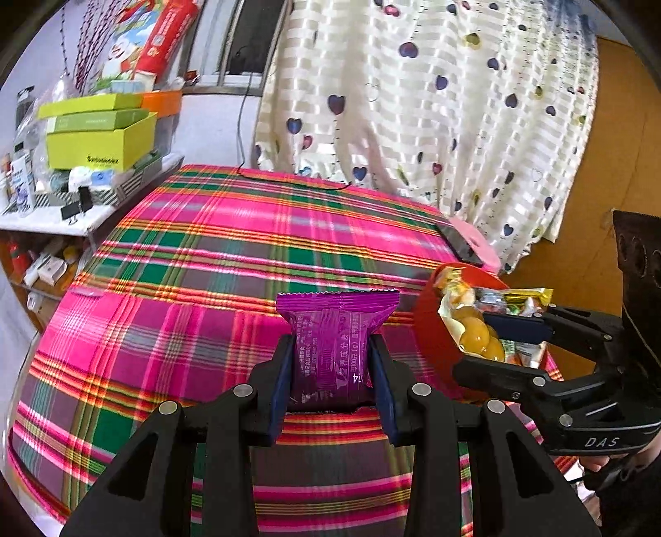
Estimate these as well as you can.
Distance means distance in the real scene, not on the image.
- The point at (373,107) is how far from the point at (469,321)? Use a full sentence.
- The point at (469,321) and the point at (373,107) sit about 64.1 centimeters from each other.
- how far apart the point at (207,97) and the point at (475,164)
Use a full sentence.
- The distance of the point at (207,97) from the point at (475,164) is about 92.0 centimeters.
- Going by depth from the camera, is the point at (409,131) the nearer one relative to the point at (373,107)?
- nope
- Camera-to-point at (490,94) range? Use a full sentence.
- From where the picture was taken, the point at (490,94) is about 53.4 centimeters away.
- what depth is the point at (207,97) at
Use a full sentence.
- The distance from the camera to the point at (207,97) is 56.9 centimeters.
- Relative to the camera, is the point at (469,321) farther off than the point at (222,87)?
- nope
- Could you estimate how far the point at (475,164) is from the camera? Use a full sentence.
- In this image, the depth of the point at (475,164) is roughly 72.5 centimeters.
